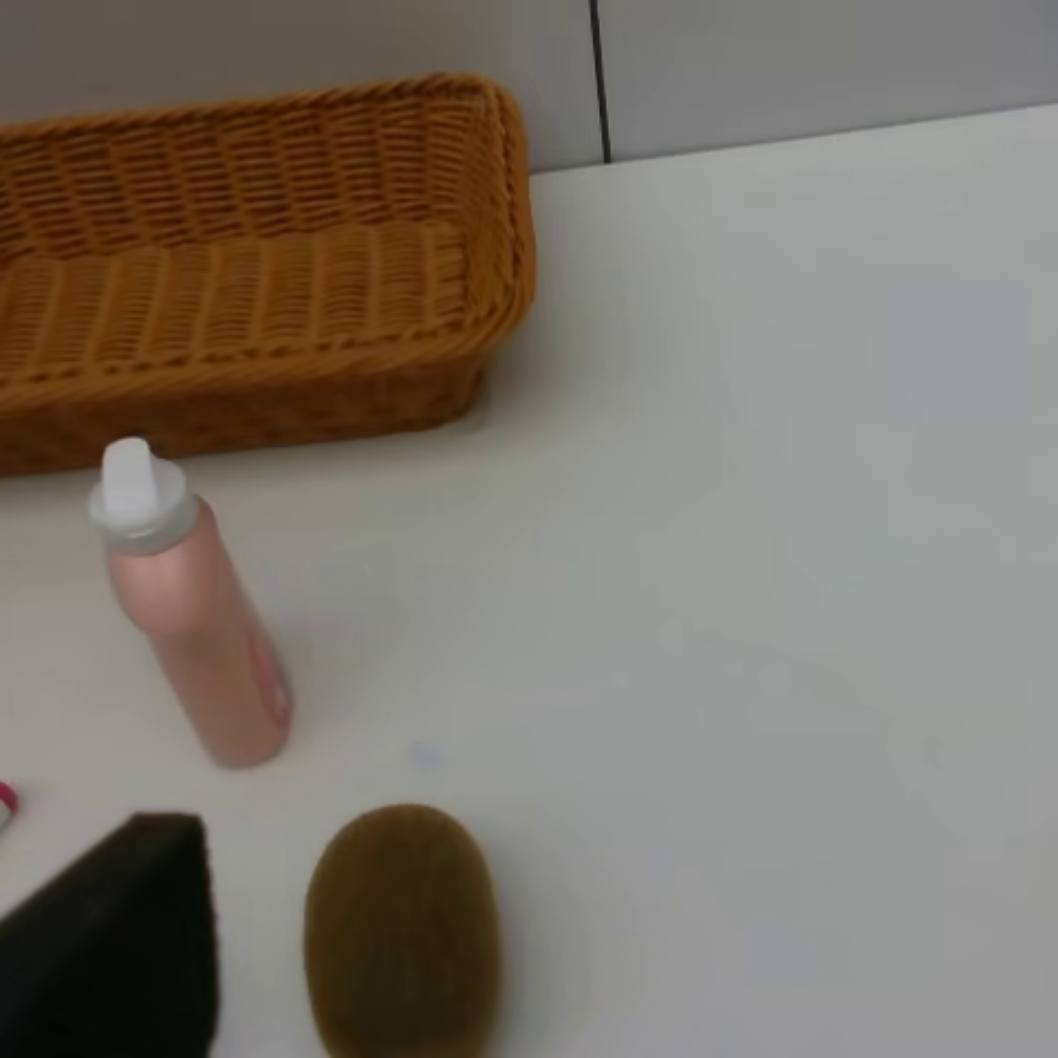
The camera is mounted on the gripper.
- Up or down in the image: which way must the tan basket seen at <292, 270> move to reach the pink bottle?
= down
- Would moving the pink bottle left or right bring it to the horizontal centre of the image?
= right
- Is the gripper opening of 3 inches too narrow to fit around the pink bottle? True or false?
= false
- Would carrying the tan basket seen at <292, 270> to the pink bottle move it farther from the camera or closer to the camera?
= closer
